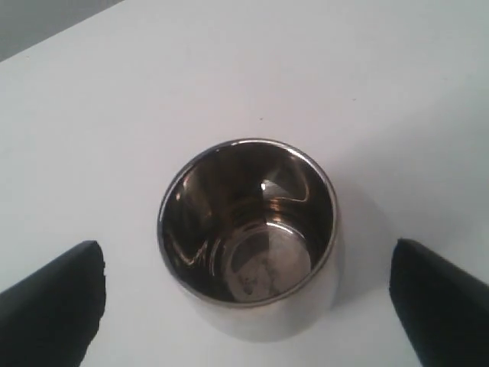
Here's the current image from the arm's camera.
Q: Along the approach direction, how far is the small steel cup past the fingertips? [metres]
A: Roughly 0.075 m.
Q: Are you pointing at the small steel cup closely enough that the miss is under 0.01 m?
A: no
